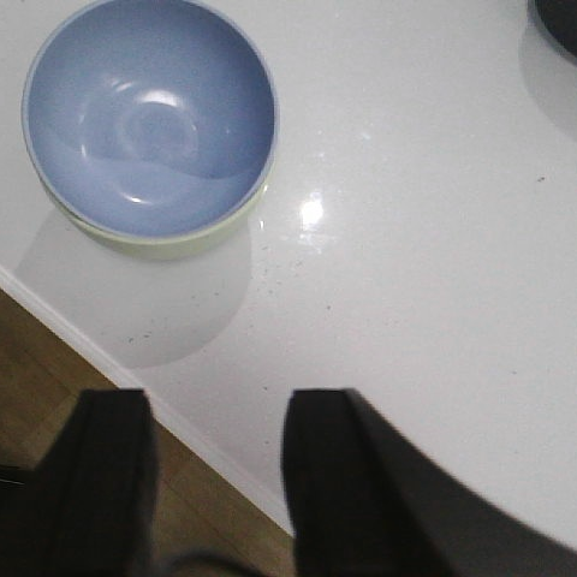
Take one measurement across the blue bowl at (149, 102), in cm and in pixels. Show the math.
True size ≈ 13.3 cm
Opposite edges: (23, 124), (275, 124)
Size in pixels = 275 - 23 = 252 px
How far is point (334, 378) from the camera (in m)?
0.327
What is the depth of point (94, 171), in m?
0.353
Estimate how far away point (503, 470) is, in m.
0.306
